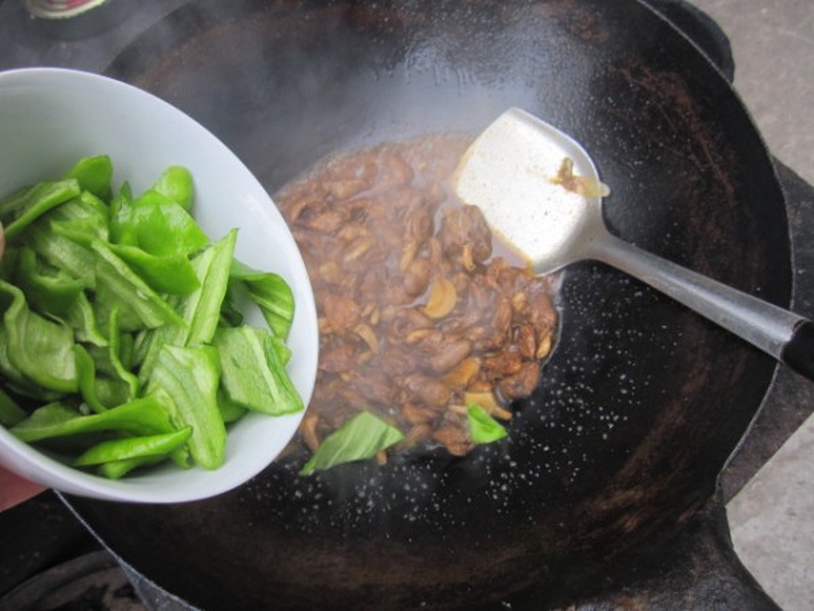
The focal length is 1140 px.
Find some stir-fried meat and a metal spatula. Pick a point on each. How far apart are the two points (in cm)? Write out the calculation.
Stir-fried meat: at (413, 296), depth: about 66.4 cm
Metal spatula: at (574, 231), depth: about 65.0 cm
Difference in the image plane: about 9.9 cm
Depth difference = 66.4 - 65.0 = 1.4 cm
Total distance = sqrt(difference in the image plane^2 + depth difference^2) = sqrt(9.9^2 + 1.4^2) = 10.0 cm
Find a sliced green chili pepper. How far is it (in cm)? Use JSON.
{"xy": [94, 422], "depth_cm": 47.3}
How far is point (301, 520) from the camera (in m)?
0.607
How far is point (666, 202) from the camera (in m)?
0.642
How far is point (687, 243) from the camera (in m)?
0.631
